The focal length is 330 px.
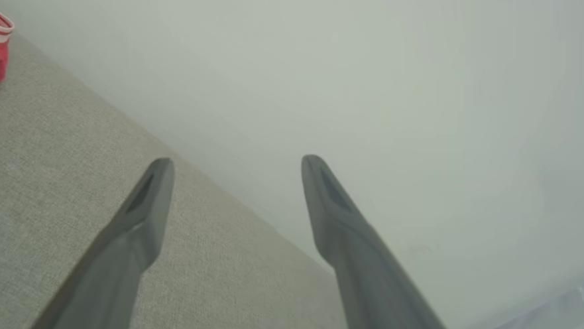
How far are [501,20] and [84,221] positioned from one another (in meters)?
0.759

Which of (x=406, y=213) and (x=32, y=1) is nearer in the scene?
(x=32, y=1)

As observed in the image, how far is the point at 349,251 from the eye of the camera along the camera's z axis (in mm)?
75

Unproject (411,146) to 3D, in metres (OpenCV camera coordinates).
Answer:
(0.261, -0.041, 0.745)

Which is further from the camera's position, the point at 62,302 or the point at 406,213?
the point at 406,213

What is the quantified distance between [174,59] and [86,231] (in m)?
0.401

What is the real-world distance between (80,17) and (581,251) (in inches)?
55.99

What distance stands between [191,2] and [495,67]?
607 millimetres

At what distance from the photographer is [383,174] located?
30.36 inches

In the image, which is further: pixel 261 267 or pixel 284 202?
pixel 284 202

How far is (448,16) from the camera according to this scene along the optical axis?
614 mm

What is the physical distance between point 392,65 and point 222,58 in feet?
1.072

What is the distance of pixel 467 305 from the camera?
108.7cm

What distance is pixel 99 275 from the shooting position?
0.064 meters

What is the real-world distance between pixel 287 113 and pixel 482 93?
1.350ft

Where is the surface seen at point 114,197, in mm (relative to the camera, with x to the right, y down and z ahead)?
(-168, 32, 290)

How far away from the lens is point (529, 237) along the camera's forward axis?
3.173 feet

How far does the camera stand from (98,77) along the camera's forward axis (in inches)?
21.50

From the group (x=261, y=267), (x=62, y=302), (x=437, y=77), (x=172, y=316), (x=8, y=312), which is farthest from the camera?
(x=437, y=77)

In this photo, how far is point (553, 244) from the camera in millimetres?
996

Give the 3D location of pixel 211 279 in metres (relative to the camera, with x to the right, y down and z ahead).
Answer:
(-0.082, 0.117, 0.328)

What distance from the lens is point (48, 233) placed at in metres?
0.216

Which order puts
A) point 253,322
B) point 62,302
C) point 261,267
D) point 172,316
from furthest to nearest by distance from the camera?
point 261,267
point 253,322
point 172,316
point 62,302
